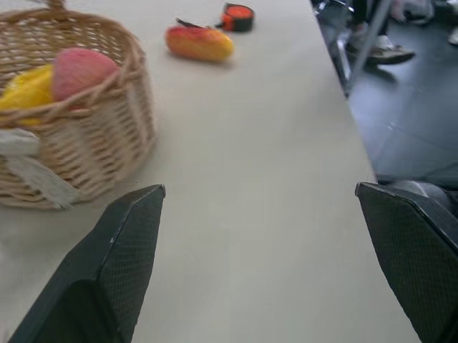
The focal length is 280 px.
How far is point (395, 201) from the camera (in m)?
0.079
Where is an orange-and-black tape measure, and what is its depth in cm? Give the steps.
Pixel: (237, 18)
Opposite edges: (222, 15), (253, 21)
Span in the image = √((253 − 222)² + (21 − 15)²) = 32 px
True span ≈ 5.9 cm
Distance = focal length × true span ÷ span in the image = 280 × 5.9 ÷ 32 = 51.6 cm
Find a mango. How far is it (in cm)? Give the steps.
Pixel: (207, 44)
Opposite edges: (165, 39), (233, 47)
Span in the image = √((233 − 165)² + (47 − 39)²) = 68 px
True span ≈ 11.1 cm
Distance = focal length × true span ÷ span in the image = 280 × 11.1 ÷ 68 = 45.7 cm
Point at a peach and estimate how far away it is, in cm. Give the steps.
Pixel: (81, 68)
Opposite edges: (52, 79), (106, 55)
Span in the image = √((106 − 52)² + (79 − 55)²) = 59 px
True span ≈ 5.0 cm
Distance = focal length × true span ÷ span in the image = 280 × 5.0 ÷ 59 = 23.7 cm
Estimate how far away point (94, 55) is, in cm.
25.3
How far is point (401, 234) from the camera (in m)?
0.076
